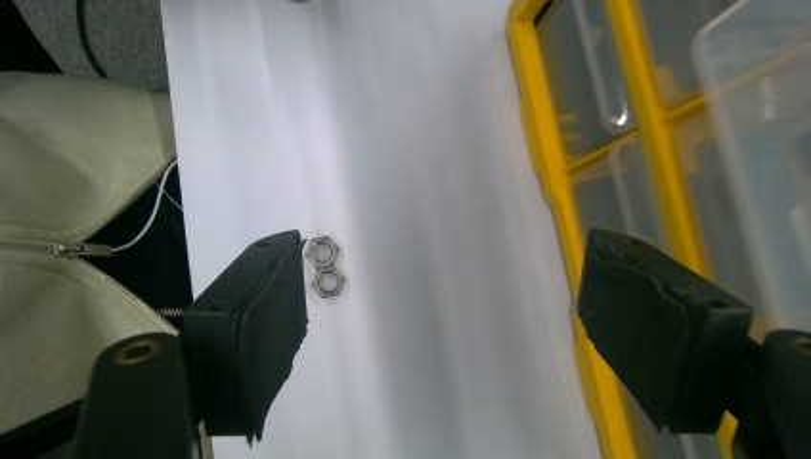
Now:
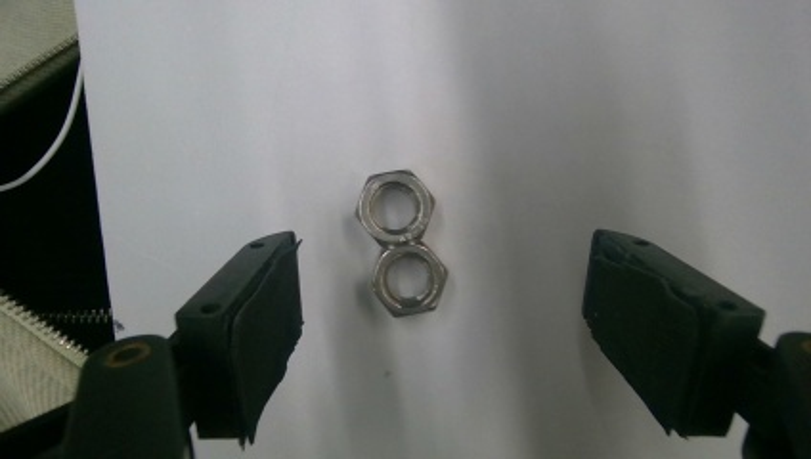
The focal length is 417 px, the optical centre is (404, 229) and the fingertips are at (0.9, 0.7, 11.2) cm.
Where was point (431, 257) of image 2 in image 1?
[337, 272]
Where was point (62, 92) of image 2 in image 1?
[150, 197]
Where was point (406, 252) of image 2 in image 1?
[326, 271]
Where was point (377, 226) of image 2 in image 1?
[314, 260]
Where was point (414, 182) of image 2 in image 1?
[330, 241]
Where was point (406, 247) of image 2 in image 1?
[327, 268]
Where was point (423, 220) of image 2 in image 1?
[334, 257]
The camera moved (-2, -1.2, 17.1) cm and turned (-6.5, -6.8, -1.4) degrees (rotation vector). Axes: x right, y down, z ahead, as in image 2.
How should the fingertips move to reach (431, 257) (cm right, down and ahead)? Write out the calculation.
Match in image 1: (337, 272)
Lens distortion: small
Without the rotation = (337, 272) rotated by (6.5, 6.8, 1.4) degrees = (387, 223)
Shift in x = 387 − 431 = -44 px
Pixels from centre = 387 − 404 = -17 px
Depth = (focal length × move right − pixels from centre × move ahead) ÷ shift = (417 × (-2) − (-17) × 17.1) ÷ (-44) = (-834 − (-290.7)) ÷ (-44) = -543.3 ÷ (-44) = 12.3 cm
Right of the camera = (x − centre x) × depth ÷ focal length = (431 − 404) × 12.3 ÷ 417 = 0.8 cm
Down from the camera = (y − centre y) × depth ÷ focal length = (257 − 229) × 12.3 ÷ 417 = 0.8 cm
Offset = (right, down, depth) − fingertips = (0.8, 0.8, 12.3) − (0.9, 0.7, 11.2) = (-0.1, 0.1, 1.1) cm
Would the fingertips close on that exact spot? maybe
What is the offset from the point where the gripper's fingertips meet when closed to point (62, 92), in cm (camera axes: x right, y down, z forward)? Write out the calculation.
Match in image 1: (150, 197)
Lens distortion: small
Without the rotation = (150, 197) rotated by (6.5, 6.8, 1.4) degrees = (212, 147)
Shift in x = 212 − 62 = 150 px
Pixels from centre = 212 − 404 = -192 px
Depth = (focal length × move right − pixels from centre × move ahead) ÷ shift = (417 × (-2) − (-192) × 17.1) ÷ 150 = (-834 − (-3283.2)) ÷ 150 = 2449.2 ÷ 150 = 16.3 cm
Right of the camera = (x − centre x) × depth ÷ focal length = (62 − 404) × 16.3 ÷ 417 = -13.4 cm
Down from the camera = (y − centre y) × depth ÷ focal length = (92 − 229) × 16.3 ÷ 417 = -5.4 cm
Offset = (right, down, depth) − fingertips = (-13.4, -5.4, 16.3) − (0.9, 0.7, 11.2) = (-14.3, -6.1, 5.1) cm
Would the fingertips close on that exact spot? no
